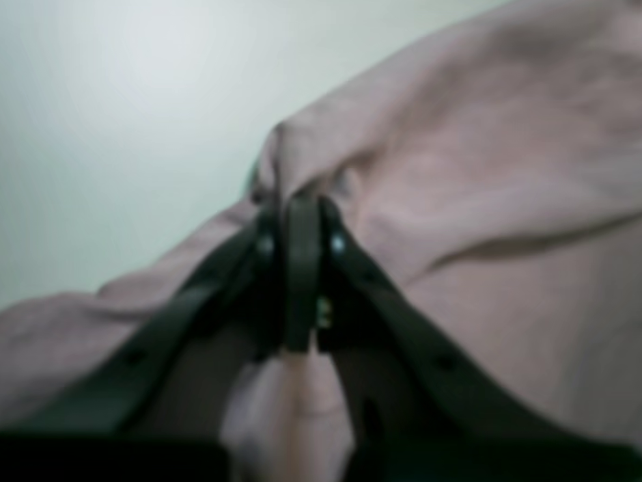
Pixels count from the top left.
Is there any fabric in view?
Yes, there is a piece of wrinkled fabric.
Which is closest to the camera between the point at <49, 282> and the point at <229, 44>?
point at <49, 282>
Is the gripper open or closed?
The gripper looks closed, or nearly so, with its dark fingers meeting at the fabric.
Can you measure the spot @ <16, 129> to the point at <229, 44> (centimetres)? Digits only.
7.5
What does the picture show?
A blurry close-up shows dark gripper fingers at a wrinkled, pinkish-grey cloth lying on a pale surface.
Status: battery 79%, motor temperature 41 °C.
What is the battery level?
The battery level is 79%.
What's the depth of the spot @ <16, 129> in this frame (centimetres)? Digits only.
10.6
